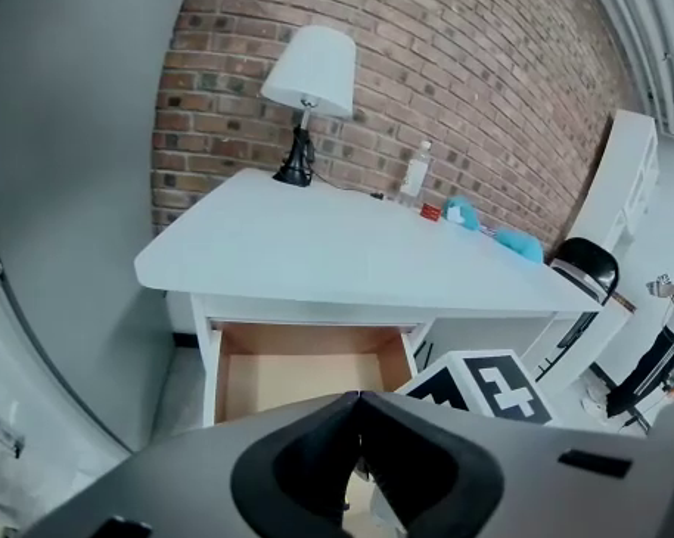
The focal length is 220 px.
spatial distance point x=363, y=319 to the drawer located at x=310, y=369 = 16 centimetres.
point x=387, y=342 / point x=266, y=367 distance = 21 centimetres.
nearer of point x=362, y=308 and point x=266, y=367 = Point x=362, y=308.
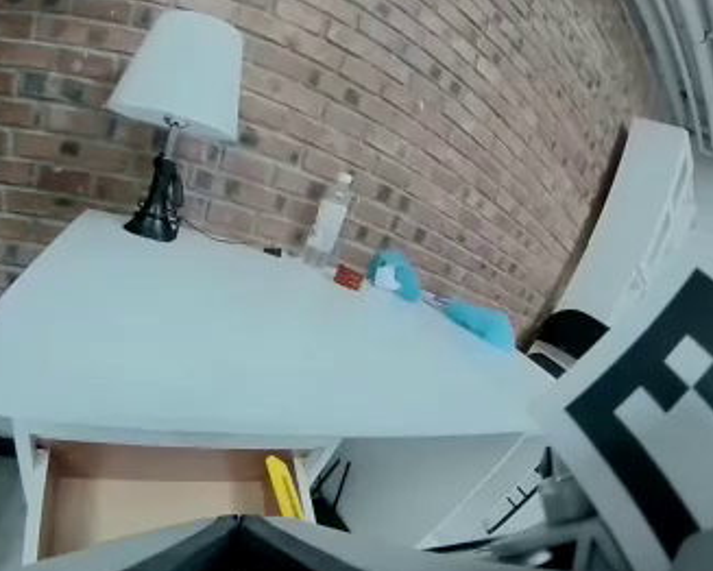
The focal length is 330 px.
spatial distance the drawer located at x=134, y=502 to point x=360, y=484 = 77 centimetres.
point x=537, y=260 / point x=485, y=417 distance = 122 centimetres.
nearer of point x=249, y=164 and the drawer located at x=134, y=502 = The drawer located at x=134, y=502.
